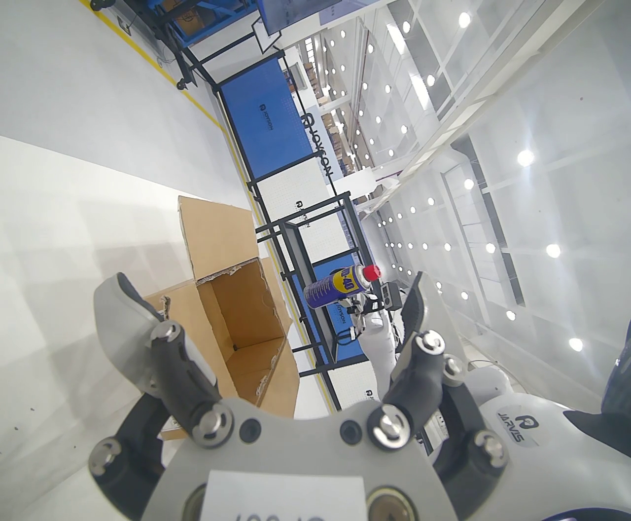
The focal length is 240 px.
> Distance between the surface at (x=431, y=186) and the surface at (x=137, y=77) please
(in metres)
5.616 m.
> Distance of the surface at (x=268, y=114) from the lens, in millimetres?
3219 mm.
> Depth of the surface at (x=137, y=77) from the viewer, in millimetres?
1675 mm.
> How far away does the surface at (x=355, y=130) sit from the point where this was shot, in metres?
5.630 m.
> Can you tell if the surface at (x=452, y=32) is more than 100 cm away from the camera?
Yes.
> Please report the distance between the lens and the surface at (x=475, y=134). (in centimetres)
421.3 cm.
